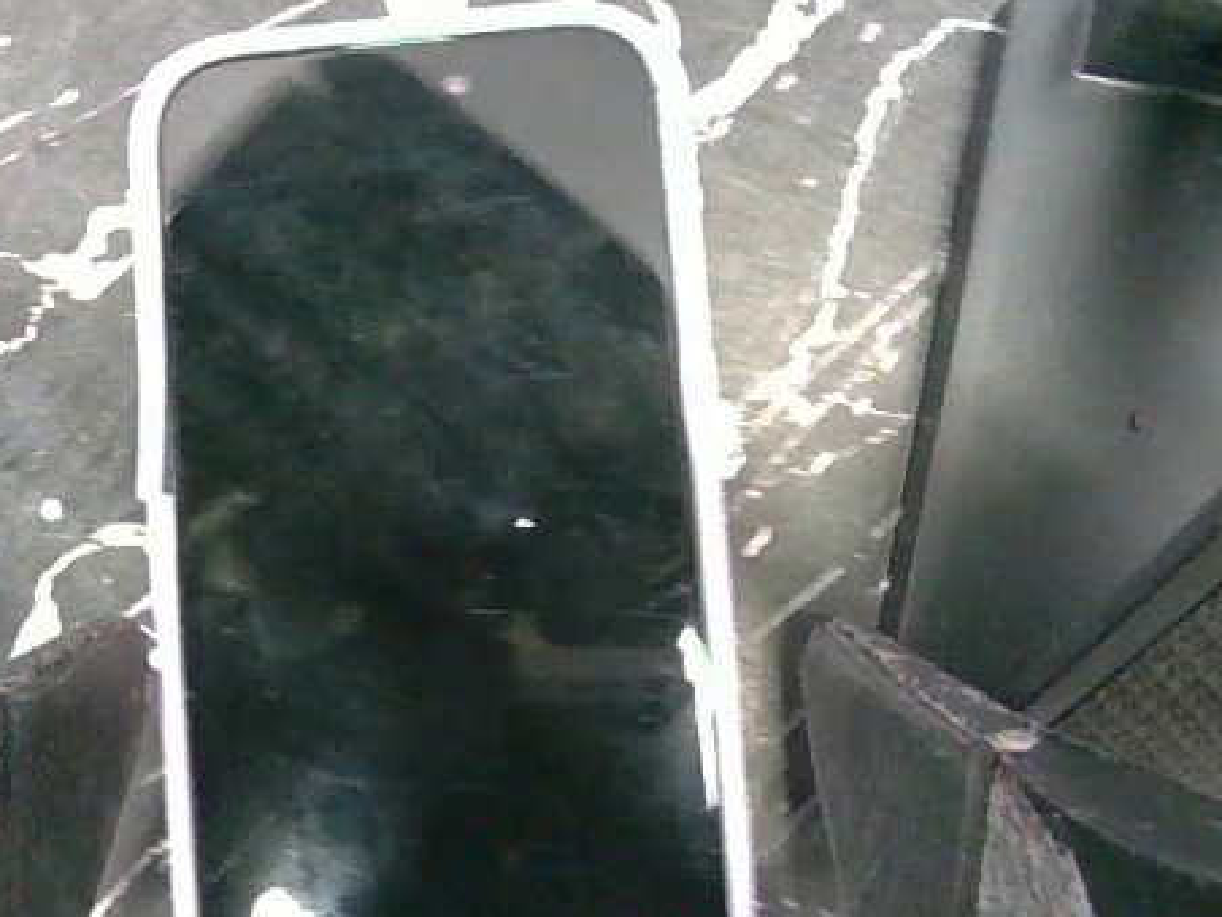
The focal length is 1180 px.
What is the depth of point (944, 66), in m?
0.168
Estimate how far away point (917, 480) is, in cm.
16.2
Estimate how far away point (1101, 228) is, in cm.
16.0
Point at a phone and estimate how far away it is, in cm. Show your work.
Pixel: (431, 390)
Edge pixels: (151, 600), (726, 563)
Size in pixels = √((726 - 151)² + (600 - 563)²) = 576 px
Physical size ≈ 7.8 cm
Distance = focal length × physical size / size in pixels = 1180 × 7.8 / 576 = 16.0 cm
